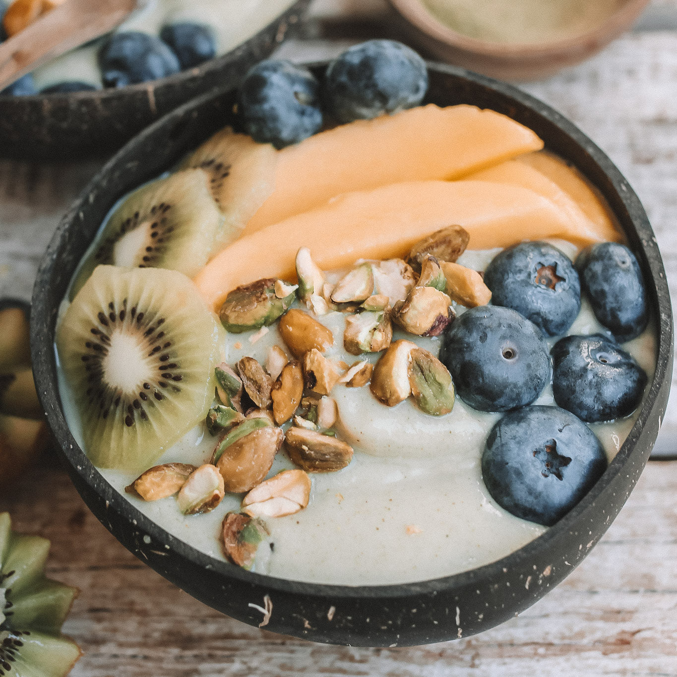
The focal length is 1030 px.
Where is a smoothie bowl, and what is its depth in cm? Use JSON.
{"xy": [358, 349], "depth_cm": 20.2}
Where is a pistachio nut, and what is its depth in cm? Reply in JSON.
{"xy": [253, 306], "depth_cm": 20.4}
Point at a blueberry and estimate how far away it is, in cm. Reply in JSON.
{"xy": [540, 462], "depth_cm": 19.0}
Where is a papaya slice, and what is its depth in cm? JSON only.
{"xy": [391, 228], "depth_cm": 21.5}
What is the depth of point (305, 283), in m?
0.207
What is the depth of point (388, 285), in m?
0.210
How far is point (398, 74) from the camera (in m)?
0.225
